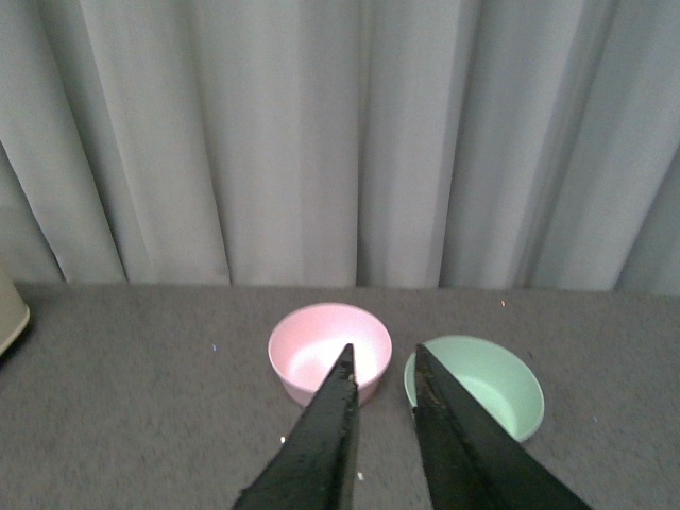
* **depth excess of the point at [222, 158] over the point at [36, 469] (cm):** 14
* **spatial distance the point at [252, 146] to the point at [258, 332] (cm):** 21
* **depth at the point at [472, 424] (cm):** 7
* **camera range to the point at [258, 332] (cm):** 50
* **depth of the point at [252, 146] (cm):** 48
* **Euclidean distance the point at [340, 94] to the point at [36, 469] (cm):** 44
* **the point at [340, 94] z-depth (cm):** 44
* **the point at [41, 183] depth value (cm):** 47
